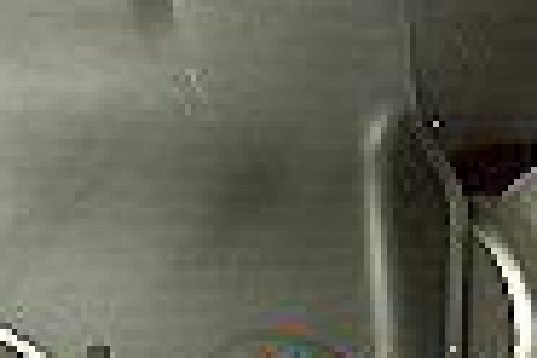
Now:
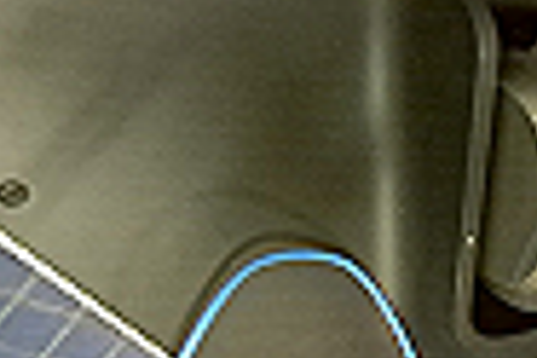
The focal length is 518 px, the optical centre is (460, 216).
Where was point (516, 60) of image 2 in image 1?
[482, 208]
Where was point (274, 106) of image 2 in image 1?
[293, 260]
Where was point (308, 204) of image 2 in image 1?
[321, 331]
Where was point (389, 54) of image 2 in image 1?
[380, 209]
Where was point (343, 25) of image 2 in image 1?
[344, 192]
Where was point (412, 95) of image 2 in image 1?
[400, 237]
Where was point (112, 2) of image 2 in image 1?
[175, 203]
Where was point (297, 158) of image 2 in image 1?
[311, 296]
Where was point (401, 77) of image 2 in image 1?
[390, 225]
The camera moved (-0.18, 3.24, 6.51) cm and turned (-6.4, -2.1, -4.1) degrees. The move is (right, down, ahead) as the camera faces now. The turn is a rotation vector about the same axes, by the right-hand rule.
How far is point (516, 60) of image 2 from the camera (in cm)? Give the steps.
Same point in image 1: (482, 208)
Lens distortion: small
Corrected for the turn = (482, 208) rotated by (6.4, 2.1, 4.1) degrees = (504, 152)
Shift in y = 152 - 60 = 92 px
Pixels from centre = 152 - 216 = -64 px
Depth = (focal length * move down - pixels from centre * move ahead) / shift = (518 * 3.24 - (-64) * 6.51) / 92 = (1678.32 - (-416.64)) / 92 = 2094.96 / 92 = 22.8 cm
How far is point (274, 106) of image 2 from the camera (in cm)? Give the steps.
Same point in image 1: (293, 260)
Lens distortion: small
Corrected for the turn = (293, 260) rotated by (6.4, 2.1, 4.1) degrees = (313, 191)
Shift in y = 191 - 106 = 85 px
Pixels from centre = 191 - 216 = -25 px
Depth = (focal length * move down - pixels from centre * move ahead) / shift = (518 * 3.24 - (-25) * 6.51) / 85 = (1678.32 - (-162.75)) / 85 = 1841.07 / 85 = 21.7 cm
